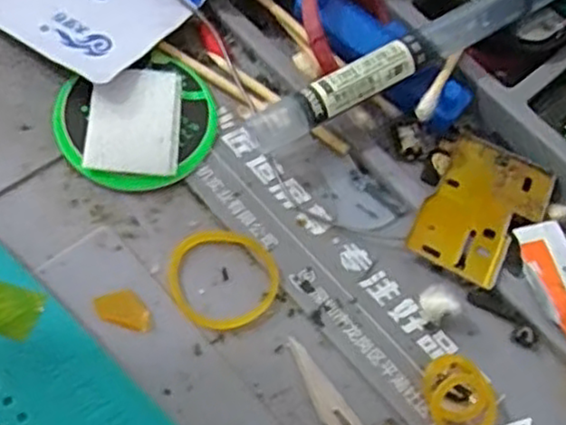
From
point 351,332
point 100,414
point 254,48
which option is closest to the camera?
point 100,414

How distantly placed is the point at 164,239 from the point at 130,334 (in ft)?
0.08

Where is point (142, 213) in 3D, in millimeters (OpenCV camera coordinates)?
(-32, 0, 161)

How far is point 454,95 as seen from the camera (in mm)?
173

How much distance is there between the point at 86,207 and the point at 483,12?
4.24 inches

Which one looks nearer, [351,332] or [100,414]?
[100,414]

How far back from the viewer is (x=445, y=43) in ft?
0.58

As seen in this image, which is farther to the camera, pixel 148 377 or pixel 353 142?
pixel 353 142

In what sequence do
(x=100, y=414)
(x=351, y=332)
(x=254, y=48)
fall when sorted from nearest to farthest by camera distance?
(x=100, y=414) → (x=351, y=332) → (x=254, y=48)

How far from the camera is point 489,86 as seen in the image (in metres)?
0.18

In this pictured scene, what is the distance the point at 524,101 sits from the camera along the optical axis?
0.18m

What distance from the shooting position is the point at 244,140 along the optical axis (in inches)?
6.76

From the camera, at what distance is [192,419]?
0.14 metres

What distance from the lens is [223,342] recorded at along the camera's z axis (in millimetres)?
150

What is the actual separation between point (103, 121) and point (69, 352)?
55 mm

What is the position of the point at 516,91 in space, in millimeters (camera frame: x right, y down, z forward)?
(59, -31, 180)

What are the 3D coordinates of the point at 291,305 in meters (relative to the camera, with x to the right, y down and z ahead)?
(0.002, 0.020, 0.156)

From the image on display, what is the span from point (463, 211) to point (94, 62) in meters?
0.09

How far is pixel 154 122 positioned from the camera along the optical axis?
165mm

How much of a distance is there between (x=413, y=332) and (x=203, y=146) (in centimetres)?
6.5

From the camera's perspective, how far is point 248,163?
6.70 inches

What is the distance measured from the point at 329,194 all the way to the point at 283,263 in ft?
0.07

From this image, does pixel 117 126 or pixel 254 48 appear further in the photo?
pixel 254 48
